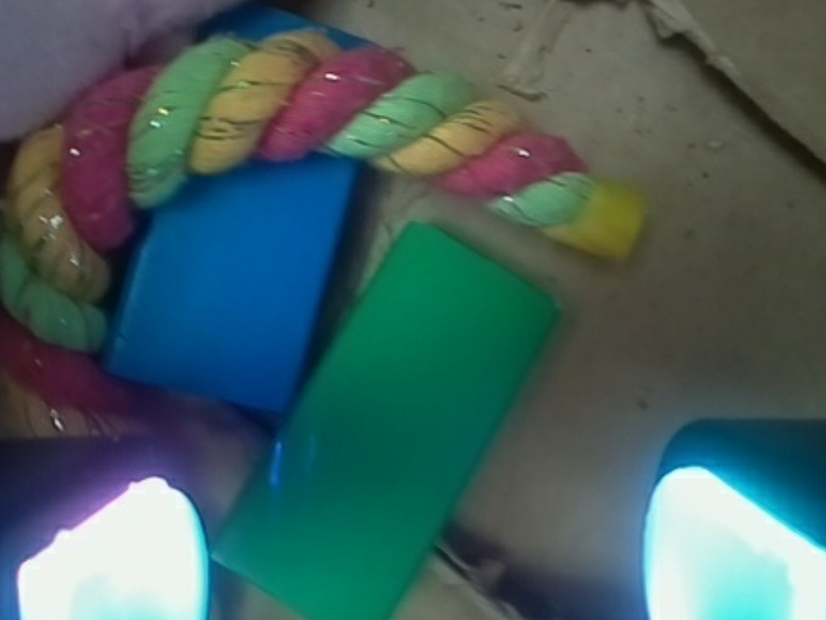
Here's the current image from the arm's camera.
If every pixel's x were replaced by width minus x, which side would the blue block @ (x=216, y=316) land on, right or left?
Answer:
right
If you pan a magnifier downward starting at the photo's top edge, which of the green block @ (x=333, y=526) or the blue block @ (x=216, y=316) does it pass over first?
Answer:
the blue block
